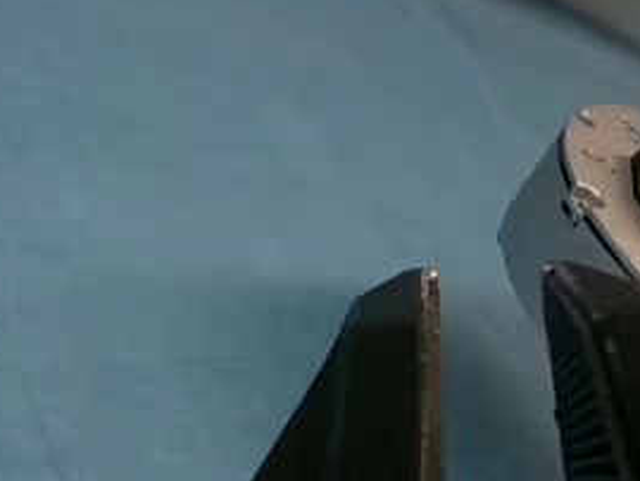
Q: distance between the point at (146, 467) and the point at (605, 336)?
A. 108 millimeters B. 192 millimeters
Answer: A. 108 millimeters
Find the depth of the point at (391, 48).
A. 378 millimeters B. 186 millimeters
Answer: A. 378 millimeters
Is the point at (158, 270) at a shallower depth than the point at (146, 467)?
A. Yes B. No
Answer: B. No
What depth would a depth sensor at the camera report for the point at (265, 275)?
A. 223 millimeters B. 113 millimeters
Answer: A. 223 millimeters
